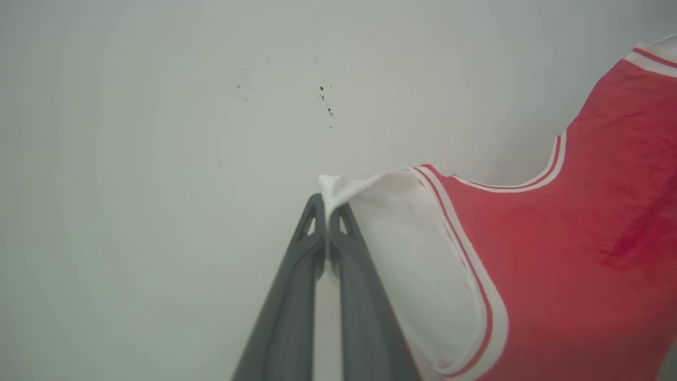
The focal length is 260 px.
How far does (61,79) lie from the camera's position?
0.289m

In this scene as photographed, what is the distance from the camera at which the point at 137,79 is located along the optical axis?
0.306 m

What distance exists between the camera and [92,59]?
0.960ft

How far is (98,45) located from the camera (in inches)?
11.46

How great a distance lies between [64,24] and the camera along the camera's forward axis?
283 mm

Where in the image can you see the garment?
(571, 264)

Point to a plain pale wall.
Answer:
(158,158)

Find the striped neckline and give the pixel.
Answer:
(508, 186)
